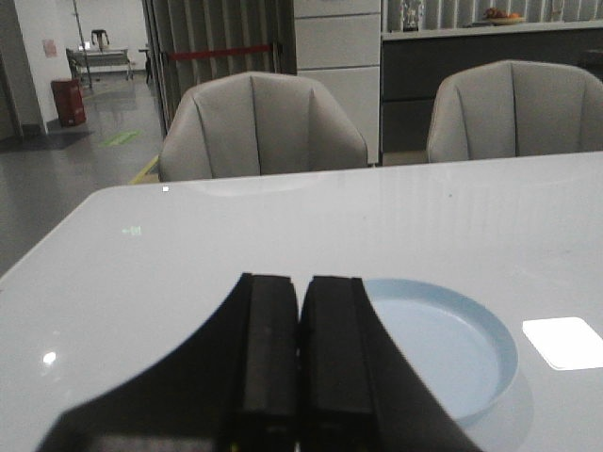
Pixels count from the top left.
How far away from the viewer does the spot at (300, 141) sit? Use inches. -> Around 45.7 inches.
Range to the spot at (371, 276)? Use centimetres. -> Around 52.5 centimetres.
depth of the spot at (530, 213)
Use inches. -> Around 26.6 inches.
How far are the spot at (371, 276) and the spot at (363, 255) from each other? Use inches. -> Around 2.1 inches.
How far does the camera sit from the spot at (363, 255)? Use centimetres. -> Around 57.4 centimetres.
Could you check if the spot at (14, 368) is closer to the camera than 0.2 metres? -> No.
